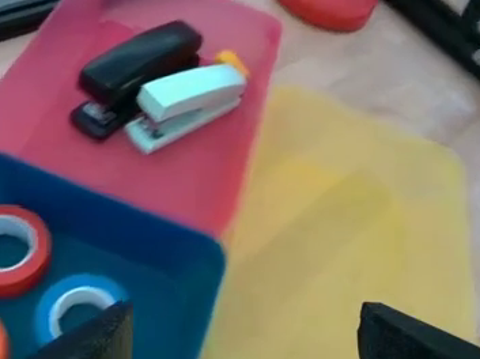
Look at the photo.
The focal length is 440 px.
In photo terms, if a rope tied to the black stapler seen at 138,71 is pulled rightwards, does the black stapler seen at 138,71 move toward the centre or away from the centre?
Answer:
Toward the centre
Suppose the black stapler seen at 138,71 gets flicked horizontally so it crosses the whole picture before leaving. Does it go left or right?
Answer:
Right
